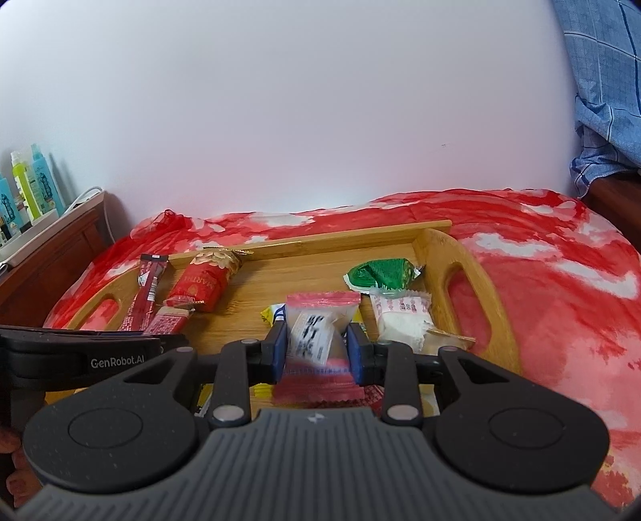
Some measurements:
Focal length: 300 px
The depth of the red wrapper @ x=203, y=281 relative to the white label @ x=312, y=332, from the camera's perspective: farther.
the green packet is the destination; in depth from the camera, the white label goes farther
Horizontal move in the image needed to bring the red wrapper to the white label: right.
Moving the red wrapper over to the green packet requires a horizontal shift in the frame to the right.
